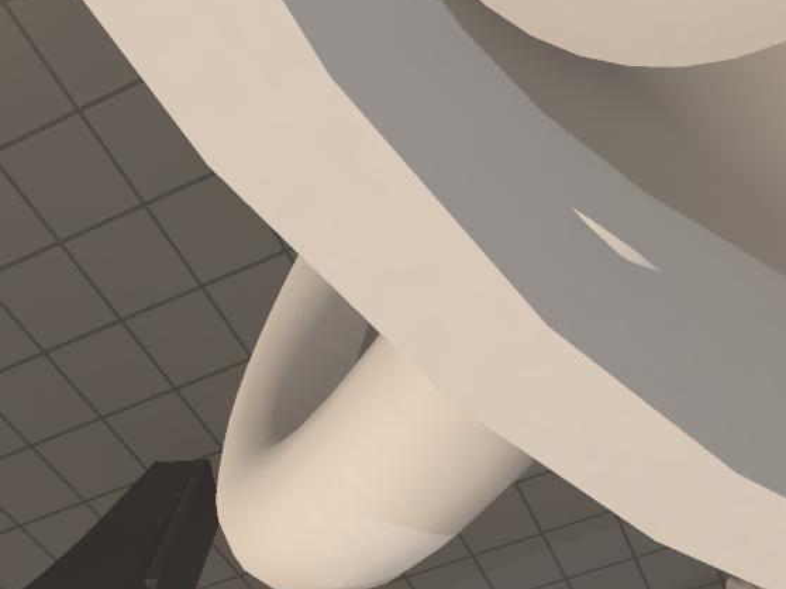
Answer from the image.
[INFO] approach-axis distance from the gripper tips to the surface at (11, 538): 0.2 inches.
[INFO] the surface at (75, 413) offset left or right of the fingertips: Left by 3.0 inches.
[INFO] end effector tip to the surface at (158, 296) distance: 2.6 inches.
[INFO] Tool tip up/down in camera frame to the surface at (11, 538): Down.
